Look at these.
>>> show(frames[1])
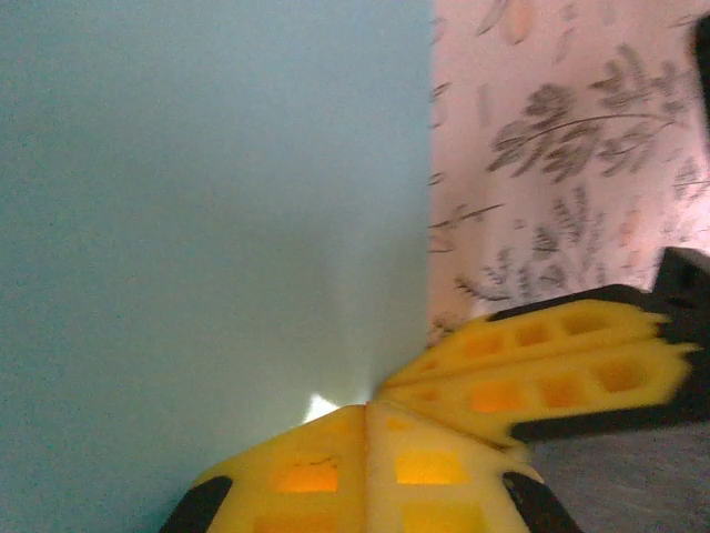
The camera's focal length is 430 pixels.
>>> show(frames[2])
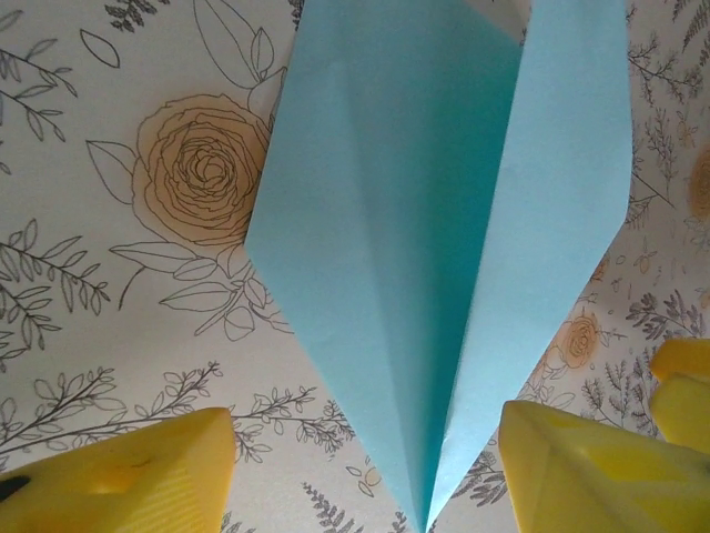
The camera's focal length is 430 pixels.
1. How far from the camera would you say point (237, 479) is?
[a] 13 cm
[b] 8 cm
[a]
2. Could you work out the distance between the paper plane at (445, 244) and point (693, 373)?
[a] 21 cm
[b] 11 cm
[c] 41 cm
[b]
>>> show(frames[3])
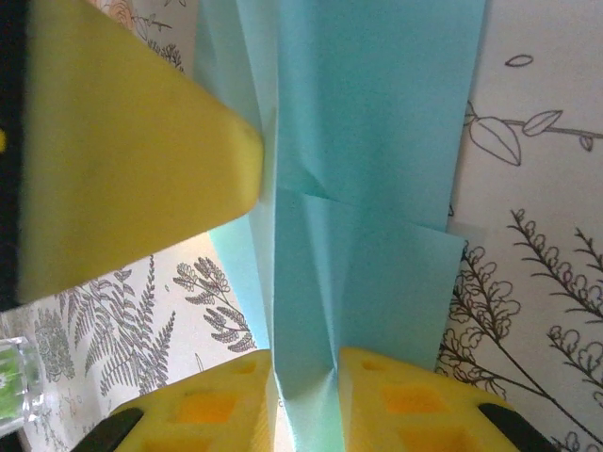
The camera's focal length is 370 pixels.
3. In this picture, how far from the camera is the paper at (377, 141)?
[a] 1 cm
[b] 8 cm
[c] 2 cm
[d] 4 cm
[b]
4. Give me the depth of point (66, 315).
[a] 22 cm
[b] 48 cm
[a]
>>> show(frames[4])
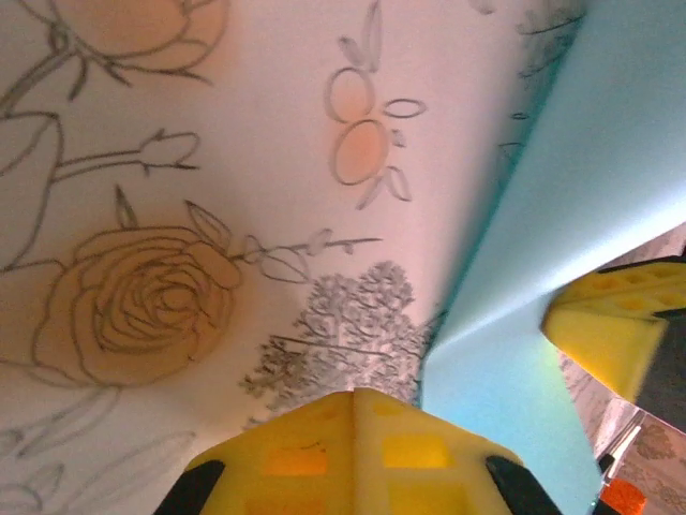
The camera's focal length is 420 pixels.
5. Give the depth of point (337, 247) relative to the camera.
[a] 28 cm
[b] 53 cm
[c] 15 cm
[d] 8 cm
[d]
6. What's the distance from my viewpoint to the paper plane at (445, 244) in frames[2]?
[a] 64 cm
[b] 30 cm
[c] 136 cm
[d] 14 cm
[d]
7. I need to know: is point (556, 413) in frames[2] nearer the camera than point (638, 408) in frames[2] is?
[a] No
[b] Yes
[b]
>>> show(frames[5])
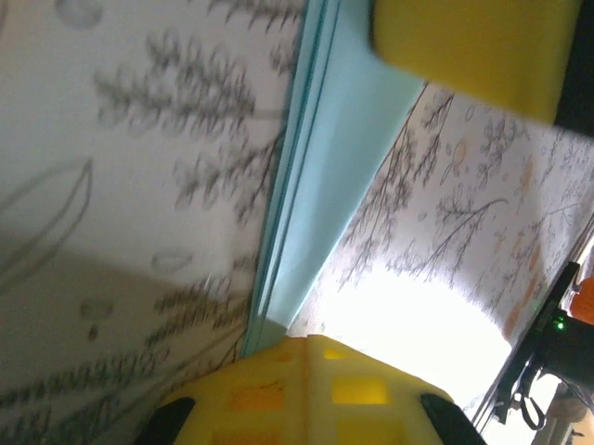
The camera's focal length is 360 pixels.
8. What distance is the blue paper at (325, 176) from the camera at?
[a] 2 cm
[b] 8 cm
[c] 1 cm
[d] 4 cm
[b]
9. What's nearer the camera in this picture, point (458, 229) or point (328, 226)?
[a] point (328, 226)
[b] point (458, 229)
[a]
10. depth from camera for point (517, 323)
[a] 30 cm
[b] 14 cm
[a]
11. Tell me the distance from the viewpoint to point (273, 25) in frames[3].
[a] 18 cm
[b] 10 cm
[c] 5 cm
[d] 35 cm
[b]
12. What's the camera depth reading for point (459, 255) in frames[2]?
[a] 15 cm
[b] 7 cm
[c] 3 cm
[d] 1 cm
[a]
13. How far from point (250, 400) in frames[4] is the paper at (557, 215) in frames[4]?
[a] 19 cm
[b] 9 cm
[b]
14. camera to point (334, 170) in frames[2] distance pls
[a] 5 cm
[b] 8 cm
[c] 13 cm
[c]
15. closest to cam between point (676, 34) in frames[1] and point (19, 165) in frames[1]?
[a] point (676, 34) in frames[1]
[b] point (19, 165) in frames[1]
[b]
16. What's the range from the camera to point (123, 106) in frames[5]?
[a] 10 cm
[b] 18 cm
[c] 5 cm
[c]
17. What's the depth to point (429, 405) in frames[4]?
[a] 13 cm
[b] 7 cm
[a]
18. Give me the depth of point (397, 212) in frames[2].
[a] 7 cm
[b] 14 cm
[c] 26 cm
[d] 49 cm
[b]
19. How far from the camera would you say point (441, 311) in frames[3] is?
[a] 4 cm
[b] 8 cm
[b]
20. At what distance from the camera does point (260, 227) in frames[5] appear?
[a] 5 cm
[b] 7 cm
[b]
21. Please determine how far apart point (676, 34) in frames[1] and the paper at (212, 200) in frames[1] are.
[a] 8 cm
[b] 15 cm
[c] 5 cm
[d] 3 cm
[b]
